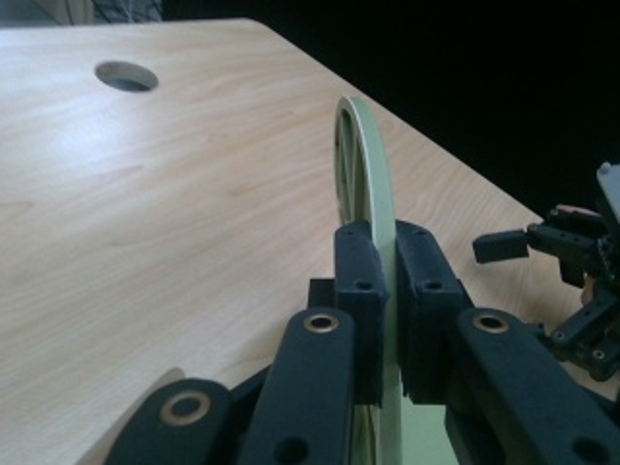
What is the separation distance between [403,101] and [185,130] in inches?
27.03

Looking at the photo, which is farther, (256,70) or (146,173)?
(256,70)

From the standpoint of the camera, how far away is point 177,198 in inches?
11.41

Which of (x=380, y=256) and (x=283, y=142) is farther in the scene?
(x=283, y=142)

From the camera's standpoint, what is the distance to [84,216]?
25.5 cm

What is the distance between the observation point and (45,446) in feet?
0.563

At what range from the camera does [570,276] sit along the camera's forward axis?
301 mm

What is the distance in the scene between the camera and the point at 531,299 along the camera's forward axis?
34.3 centimetres

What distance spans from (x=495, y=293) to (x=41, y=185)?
32.8cm

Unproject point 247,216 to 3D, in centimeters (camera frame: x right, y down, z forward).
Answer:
(-4.4, -1.2, 30.0)

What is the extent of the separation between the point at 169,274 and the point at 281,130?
0.651 ft

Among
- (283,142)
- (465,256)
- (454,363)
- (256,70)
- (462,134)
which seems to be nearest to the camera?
(454,363)

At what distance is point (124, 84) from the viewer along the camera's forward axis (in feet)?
1.191

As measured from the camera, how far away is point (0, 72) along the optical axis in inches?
12.54

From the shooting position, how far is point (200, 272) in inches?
10.01

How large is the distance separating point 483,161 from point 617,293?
0.648m

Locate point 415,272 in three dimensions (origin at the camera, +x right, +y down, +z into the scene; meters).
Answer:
(0.021, 0.008, 0.083)

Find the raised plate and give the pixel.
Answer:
(365, 165)
